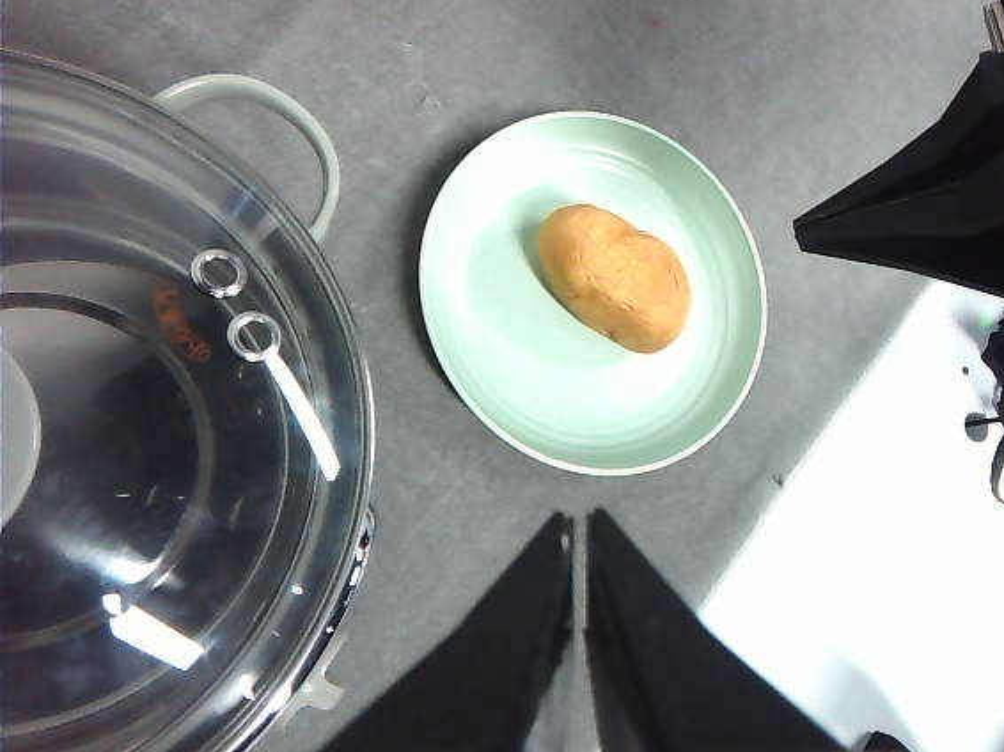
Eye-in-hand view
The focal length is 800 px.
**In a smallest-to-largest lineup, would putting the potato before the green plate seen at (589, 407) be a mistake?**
no

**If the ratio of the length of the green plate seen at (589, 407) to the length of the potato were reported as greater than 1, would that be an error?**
no

